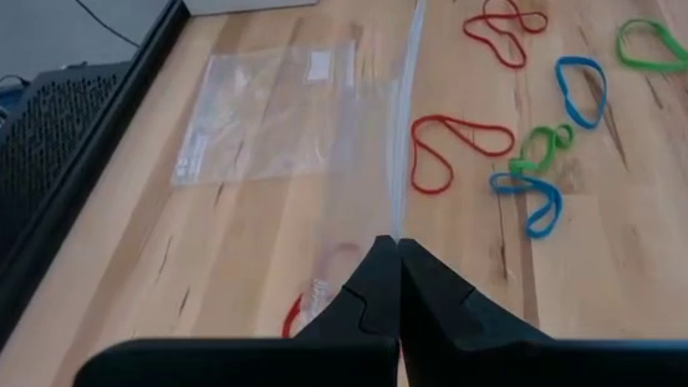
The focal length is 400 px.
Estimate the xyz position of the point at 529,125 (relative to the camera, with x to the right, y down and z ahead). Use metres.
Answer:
(0.145, -0.053, 0.307)

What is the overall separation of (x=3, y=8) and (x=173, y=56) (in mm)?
2865

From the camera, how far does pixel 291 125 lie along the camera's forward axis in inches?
14.11

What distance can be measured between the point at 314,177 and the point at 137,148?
7.12 inches

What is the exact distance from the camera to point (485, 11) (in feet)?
1.28

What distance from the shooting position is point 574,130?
0.30 m

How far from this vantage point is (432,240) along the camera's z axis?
273mm

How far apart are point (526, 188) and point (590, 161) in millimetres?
53

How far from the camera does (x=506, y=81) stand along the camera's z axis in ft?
1.10

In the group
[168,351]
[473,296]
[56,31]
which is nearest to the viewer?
[168,351]

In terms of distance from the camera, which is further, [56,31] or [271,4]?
[56,31]

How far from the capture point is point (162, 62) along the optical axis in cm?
44.7

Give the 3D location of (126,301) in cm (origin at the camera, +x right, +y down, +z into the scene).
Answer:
(-15.6, 7.7, 29.5)

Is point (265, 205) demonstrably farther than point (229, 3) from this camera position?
No

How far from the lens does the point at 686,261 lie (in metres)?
0.23

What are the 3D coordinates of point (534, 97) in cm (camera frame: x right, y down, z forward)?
(15.6, -7.8, 32.1)

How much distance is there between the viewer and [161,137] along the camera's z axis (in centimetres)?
38.4

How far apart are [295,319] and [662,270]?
228 mm

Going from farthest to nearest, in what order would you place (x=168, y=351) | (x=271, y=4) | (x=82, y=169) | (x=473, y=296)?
(x=271, y=4) > (x=82, y=169) > (x=473, y=296) > (x=168, y=351)

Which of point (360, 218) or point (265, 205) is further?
point (265, 205)

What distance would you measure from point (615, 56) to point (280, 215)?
0.31 meters

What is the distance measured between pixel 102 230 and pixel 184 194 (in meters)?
0.07

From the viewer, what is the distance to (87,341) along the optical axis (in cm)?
28.4
